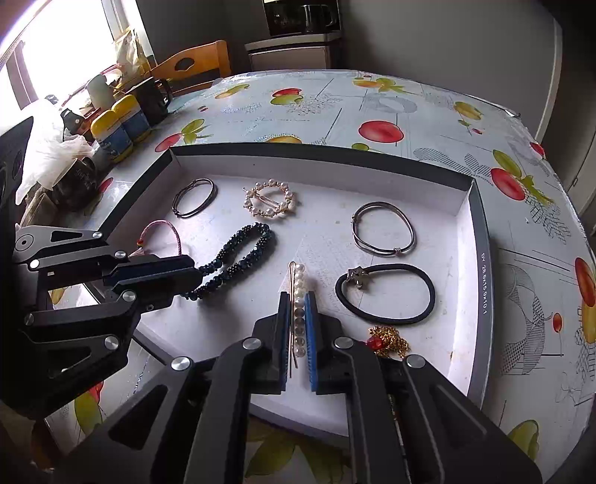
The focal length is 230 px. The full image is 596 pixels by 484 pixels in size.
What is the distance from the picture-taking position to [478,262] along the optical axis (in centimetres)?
10.1

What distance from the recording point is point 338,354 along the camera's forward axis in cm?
7.4

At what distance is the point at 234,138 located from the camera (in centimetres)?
27.3

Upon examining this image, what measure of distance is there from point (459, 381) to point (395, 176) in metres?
0.14

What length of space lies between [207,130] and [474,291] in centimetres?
37.9

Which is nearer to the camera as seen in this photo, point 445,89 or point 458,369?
point 458,369

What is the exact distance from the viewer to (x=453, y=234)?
0.468 ft

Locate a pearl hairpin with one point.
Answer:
(298, 294)

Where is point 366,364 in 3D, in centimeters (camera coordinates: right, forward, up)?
(2.4, 6.6, -4.0)

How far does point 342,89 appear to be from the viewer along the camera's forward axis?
0.33 meters

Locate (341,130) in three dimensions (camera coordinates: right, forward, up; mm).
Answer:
(54, 245, 135)

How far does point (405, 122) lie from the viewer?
24.5cm

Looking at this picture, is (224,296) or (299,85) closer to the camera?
(224,296)

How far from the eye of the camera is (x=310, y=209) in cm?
17.5

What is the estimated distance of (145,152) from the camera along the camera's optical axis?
325 millimetres

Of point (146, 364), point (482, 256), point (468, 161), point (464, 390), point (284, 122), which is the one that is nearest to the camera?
point (464, 390)

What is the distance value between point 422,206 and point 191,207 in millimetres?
203

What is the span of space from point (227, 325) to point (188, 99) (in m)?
0.60
